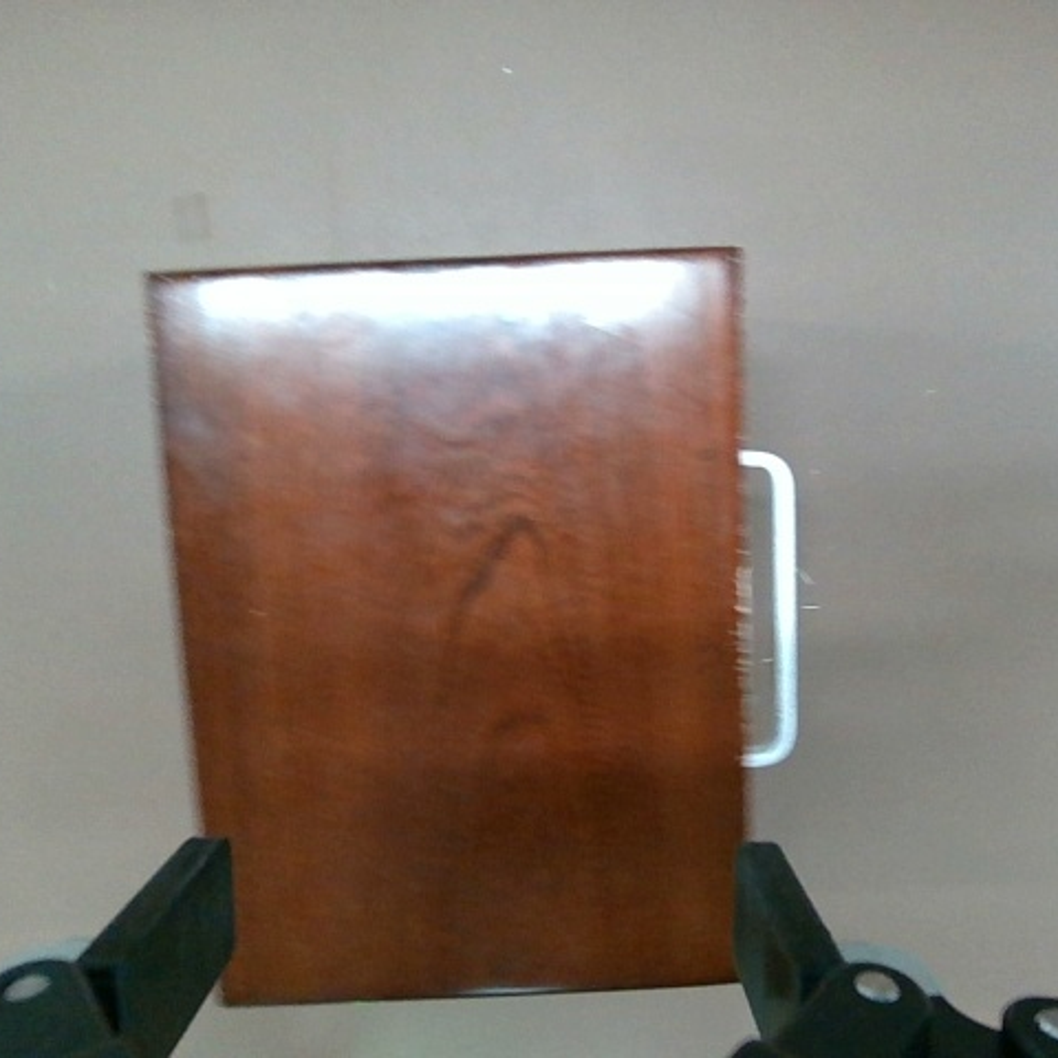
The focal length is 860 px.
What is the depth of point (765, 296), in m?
0.569
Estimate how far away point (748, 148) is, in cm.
55.8
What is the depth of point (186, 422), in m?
0.372
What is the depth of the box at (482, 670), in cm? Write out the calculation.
Actual size ≈ 34.0 cm
Endpoints: (464, 260), (497, 993)
Size in pixels = √((497 − 464)² + (993 − 260)²) = 734 px
Depth = focal length × actual size ÷ size in pixels = 860 × 34.0 ÷ 734 = 39.8 cm
